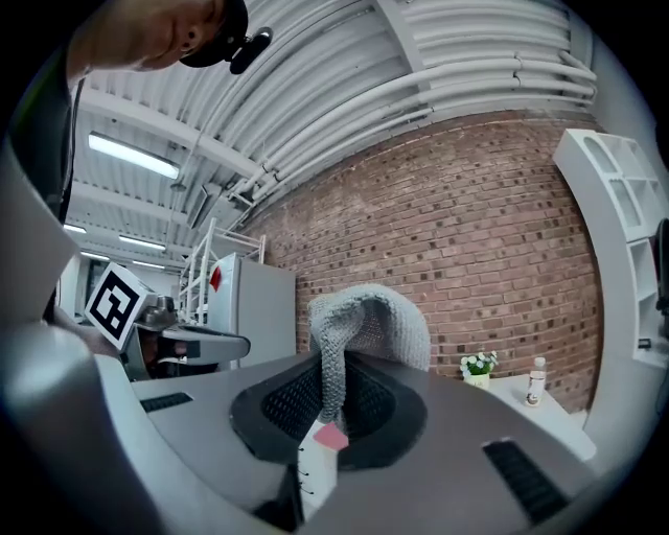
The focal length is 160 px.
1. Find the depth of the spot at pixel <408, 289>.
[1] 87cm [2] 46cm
[1] 87cm
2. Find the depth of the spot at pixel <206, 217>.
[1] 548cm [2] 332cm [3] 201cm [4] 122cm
[3] 201cm
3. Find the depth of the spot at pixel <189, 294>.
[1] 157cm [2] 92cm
[1] 157cm
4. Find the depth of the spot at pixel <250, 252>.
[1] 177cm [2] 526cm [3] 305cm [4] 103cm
[1] 177cm
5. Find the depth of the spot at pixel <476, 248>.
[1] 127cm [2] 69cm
[2] 69cm
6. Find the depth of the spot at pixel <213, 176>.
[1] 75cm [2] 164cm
[2] 164cm
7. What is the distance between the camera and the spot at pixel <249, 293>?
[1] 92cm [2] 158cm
[1] 92cm
